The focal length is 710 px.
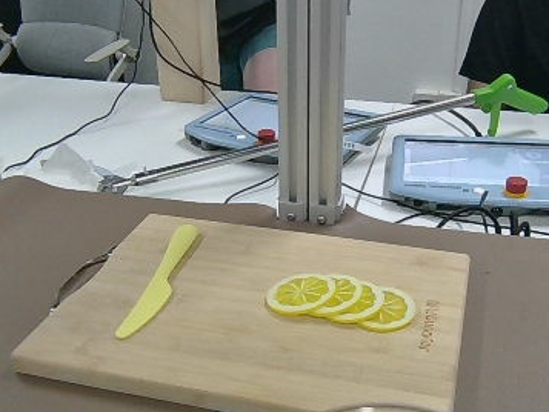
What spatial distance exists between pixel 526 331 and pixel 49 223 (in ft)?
1.617

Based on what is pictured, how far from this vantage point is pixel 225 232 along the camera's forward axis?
707 millimetres

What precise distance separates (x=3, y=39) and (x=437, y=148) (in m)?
1.983

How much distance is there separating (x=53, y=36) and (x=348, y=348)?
90.01 inches

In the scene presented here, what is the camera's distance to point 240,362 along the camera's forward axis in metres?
0.534

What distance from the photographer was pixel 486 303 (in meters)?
0.619

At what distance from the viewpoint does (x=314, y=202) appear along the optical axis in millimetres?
731

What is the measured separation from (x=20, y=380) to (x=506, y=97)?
920 mm

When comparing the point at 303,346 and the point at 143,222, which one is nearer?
the point at 303,346

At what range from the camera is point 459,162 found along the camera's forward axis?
3.535ft

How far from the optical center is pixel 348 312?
0.573m

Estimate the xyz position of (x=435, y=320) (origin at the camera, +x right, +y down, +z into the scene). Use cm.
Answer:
(13.2, 9.4, 57.3)

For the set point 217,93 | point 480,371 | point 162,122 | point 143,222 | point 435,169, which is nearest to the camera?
point 480,371

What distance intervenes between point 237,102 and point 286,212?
639 mm

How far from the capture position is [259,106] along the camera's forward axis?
132.6 cm

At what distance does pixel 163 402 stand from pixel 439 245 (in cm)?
32.4

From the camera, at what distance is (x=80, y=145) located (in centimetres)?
125.0

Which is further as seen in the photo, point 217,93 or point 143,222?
point 217,93

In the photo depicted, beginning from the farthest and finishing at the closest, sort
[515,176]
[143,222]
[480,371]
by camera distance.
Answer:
1. [515,176]
2. [143,222]
3. [480,371]

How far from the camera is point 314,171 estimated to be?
0.715 metres

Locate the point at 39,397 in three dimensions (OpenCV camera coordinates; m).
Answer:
(-0.172, 0.141, 0.533)

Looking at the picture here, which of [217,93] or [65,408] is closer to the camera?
[65,408]

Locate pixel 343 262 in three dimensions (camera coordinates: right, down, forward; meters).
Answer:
(0.064, 0.052, 0.655)
